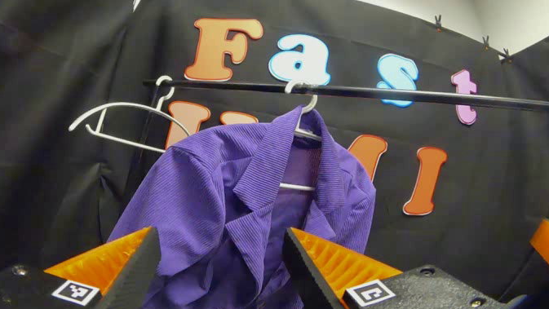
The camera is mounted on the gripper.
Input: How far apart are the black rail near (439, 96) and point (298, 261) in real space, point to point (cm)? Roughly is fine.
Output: 38 centimeters or so.
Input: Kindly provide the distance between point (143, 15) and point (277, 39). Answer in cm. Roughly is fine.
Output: About 62 centimeters.
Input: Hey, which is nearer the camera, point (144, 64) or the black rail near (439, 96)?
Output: It looks like the black rail near (439, 96) is nearer.
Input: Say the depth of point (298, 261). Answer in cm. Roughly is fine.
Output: 13 centimeters from the camera.
